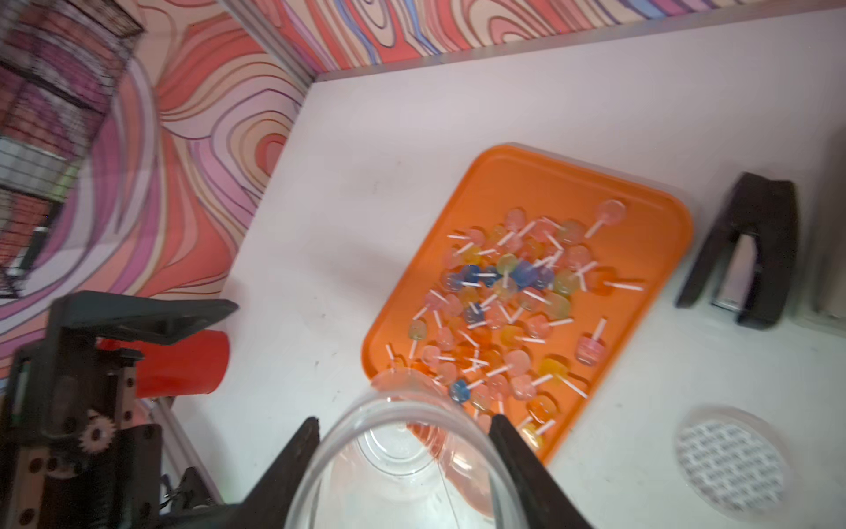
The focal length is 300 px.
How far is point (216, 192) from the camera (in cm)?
63.3
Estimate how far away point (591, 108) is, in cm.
32.5
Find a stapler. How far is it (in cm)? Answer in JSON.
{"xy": [741, 257], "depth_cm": 21.3}
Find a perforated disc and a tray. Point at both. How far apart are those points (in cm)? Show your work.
Perforated disc: at (729, 460), depth ≈ 20.5 cm
Tray: at (526, 173), depth ≈ 33.8 cm
Offset in the image plane ≈ 23.9 cm
Depth offset = 33.8 - 20.5 = 13.3 cm
Distance = √(offset in the image plane² + depth offset²) = √(23.9² + 13.3²) = 27.4 cm
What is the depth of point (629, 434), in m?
0.23
